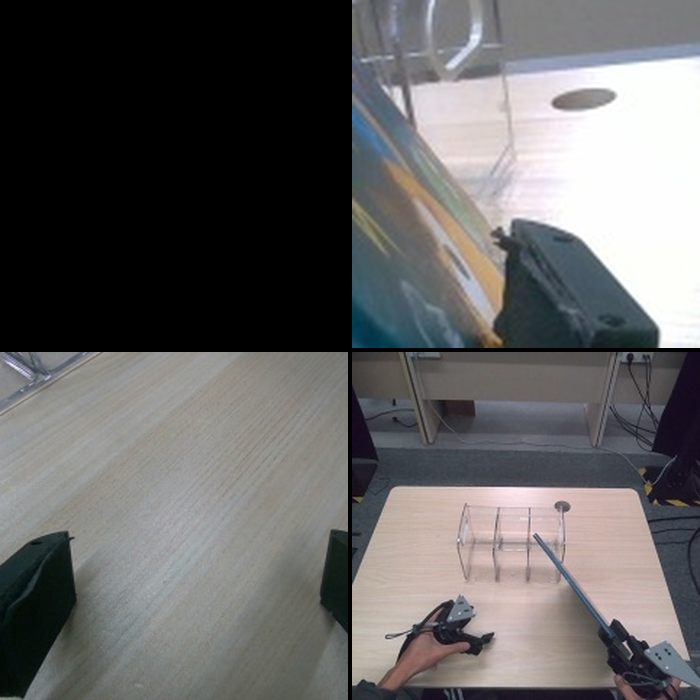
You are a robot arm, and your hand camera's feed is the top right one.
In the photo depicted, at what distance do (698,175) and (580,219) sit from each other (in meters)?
0.080

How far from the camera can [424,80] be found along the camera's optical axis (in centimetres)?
29.7

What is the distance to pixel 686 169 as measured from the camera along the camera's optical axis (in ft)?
1.368

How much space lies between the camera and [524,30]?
69.18 inches

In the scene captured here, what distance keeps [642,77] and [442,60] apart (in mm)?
293

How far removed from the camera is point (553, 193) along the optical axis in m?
0.406

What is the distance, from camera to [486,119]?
1.247 ft

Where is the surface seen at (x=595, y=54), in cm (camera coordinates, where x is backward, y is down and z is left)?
(-175.6, -30.1, -16.2)

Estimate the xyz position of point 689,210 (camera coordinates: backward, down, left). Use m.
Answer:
(-0.371, 0.021, -0.083)

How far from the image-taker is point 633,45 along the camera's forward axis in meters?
1.733

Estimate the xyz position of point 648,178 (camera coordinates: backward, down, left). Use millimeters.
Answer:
(-411, 4, -69)

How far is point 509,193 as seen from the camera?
0.411 metres

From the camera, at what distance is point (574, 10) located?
5.616ft

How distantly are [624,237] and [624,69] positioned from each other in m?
0.279

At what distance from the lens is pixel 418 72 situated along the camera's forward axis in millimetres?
289
